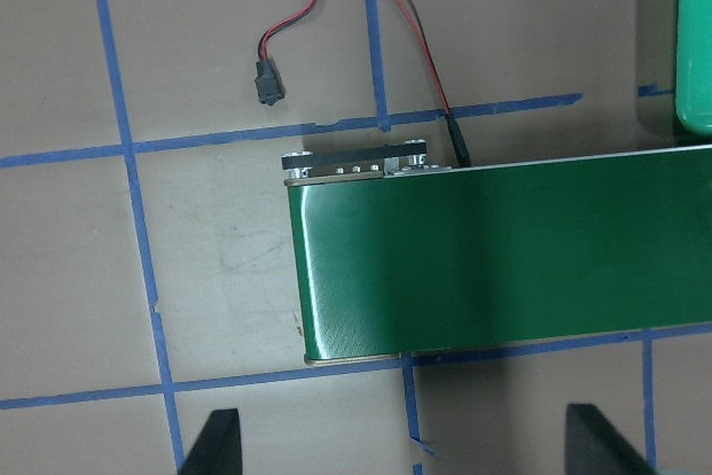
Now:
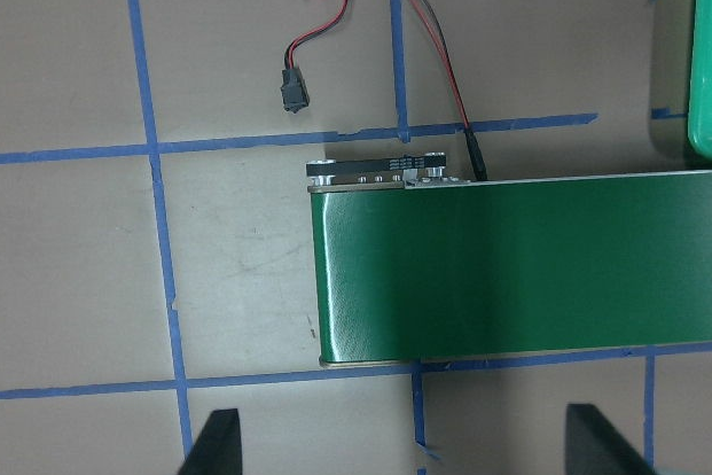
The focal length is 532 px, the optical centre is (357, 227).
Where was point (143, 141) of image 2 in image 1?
[118, 142]
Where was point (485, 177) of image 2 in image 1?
[468, 162]
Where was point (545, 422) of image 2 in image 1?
[542, 413]
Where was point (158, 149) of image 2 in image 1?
[133, 149]
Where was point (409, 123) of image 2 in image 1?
[389, 111]
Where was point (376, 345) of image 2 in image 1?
[364, 340]
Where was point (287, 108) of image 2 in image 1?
[262, 101]
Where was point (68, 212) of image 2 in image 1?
[44, 217]
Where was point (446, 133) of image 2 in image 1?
[427, 120]
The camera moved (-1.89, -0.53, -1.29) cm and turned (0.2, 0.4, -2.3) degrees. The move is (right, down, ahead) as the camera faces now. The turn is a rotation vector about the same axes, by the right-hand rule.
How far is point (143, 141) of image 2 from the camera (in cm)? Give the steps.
Same point in image 1: (118, 142)
Lens distortion: small
With the camera's turn undone = (118, 142) rotated by (-0.2, -0.4, 2.3) degrees = (117, 134)
Shift in x = 117 − 143 = -26 px
Pixels from centre = 117 − 357 = -240 px
Depth = (focal length × move right − pixels from centre × move ahead) / shift = (532 × (-1.89) − (-240) × (-1.29)) / (-26) = (-1005.48 − 309.6) / (-26) = -1315.08 / (-26) = 50.6 cm
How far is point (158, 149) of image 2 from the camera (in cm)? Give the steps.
Same point in image 1: (133, 149)
Lens distortion: small
With the camera's turn undone = (133, 149) rotated by (-0.2, -0.4, 2.3) degrees = (132, 142)
Shift in x = 132 − 158 = -26 px
Pixels from centre = 132 − 357 = -225 px
Depth = (focal length × move right − pixels from centre × move ahead) / shift = (532 × (-1.89) − (-225) × (-1.29)) / (-26) = (-1005.48 − 290.25) / (-26) = -1295.73 / (-26) = 49.8 cm
